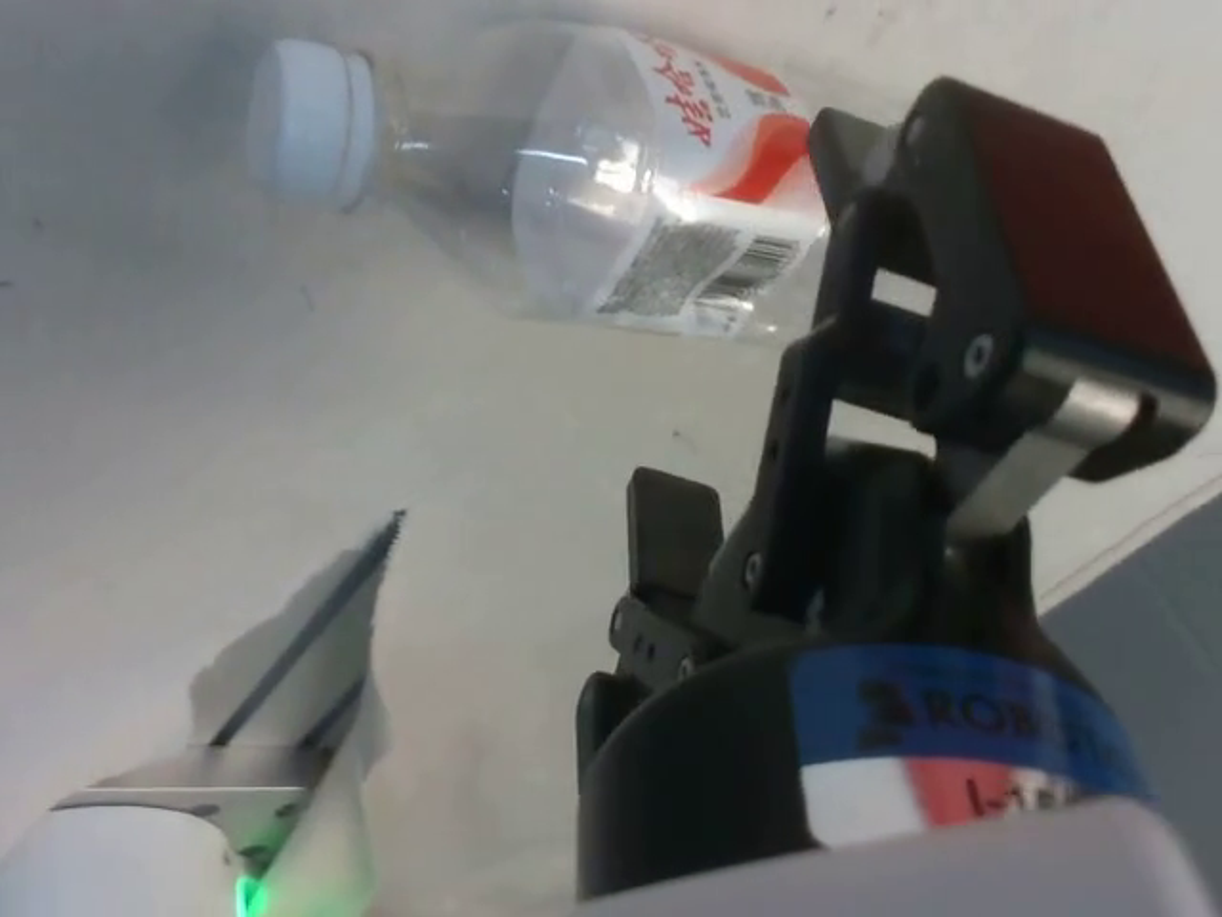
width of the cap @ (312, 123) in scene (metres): 0.027
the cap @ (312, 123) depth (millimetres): 233
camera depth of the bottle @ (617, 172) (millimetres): 251
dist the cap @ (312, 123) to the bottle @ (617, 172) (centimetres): 6.4
